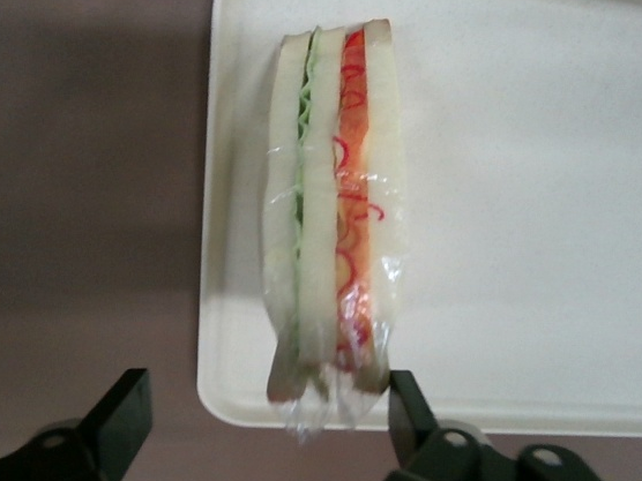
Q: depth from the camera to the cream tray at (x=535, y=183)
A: 9.4 inches
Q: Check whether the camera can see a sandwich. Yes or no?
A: yes
